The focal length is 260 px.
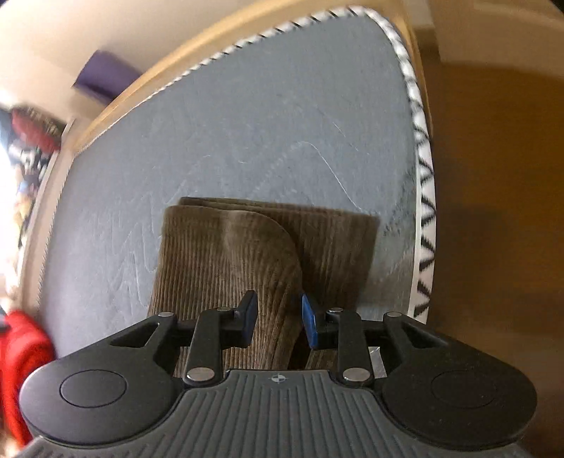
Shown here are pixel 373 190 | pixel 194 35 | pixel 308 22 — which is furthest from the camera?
pixel 194 35

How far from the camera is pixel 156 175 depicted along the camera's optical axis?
0.398m

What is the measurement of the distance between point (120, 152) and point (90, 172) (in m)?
0.258

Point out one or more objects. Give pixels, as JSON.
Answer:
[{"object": "wooden floor", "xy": [494, 211]}, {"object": "pants", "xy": [229, 254]}]

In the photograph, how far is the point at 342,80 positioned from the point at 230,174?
0.551ft

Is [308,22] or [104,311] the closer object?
[308,22]

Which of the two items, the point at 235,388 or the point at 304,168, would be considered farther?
the point at 304,168

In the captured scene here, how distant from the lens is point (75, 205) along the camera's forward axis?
2.266ft

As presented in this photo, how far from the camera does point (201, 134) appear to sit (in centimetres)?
35.9

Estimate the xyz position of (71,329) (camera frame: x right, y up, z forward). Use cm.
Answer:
(-54.0, -23.7, 49.3)

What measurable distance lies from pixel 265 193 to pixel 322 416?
0.231m

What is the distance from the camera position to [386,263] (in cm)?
17.9

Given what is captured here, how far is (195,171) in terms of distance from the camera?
0.338 m

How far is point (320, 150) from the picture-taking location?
0.241 meters

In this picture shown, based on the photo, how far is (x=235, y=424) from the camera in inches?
1.68

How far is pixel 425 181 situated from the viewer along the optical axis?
18.2 cm

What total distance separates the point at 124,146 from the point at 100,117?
348 mm

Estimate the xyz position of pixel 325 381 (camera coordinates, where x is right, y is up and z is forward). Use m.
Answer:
(0.011, -0.034, 0.057)
